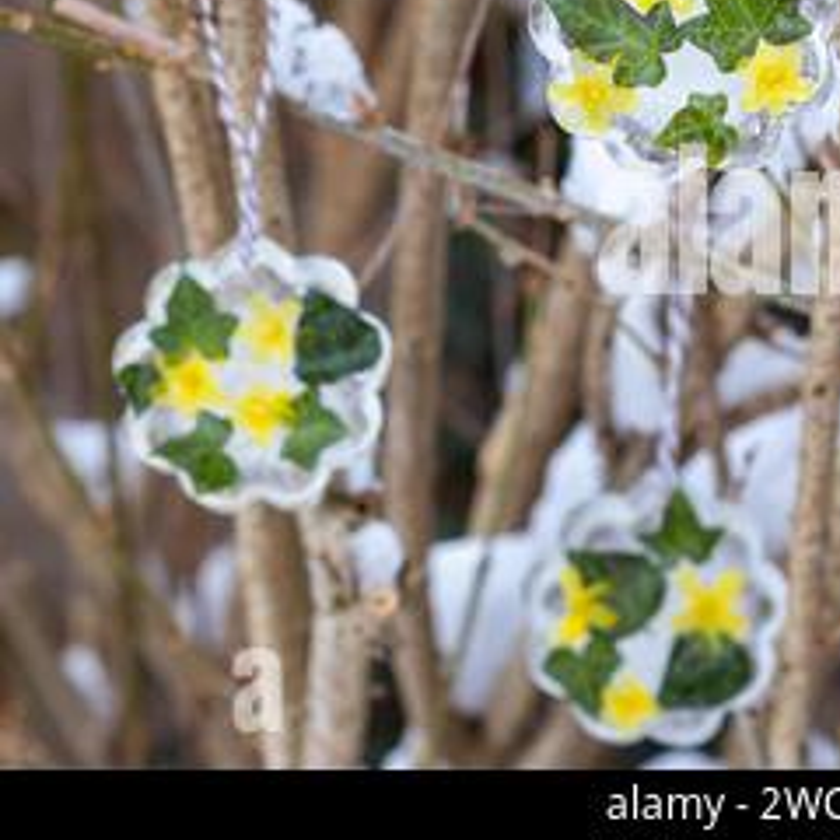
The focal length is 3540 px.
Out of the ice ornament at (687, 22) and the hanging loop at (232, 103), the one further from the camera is the hanging loop.
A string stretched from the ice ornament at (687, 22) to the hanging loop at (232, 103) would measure 19.2 centimetres.
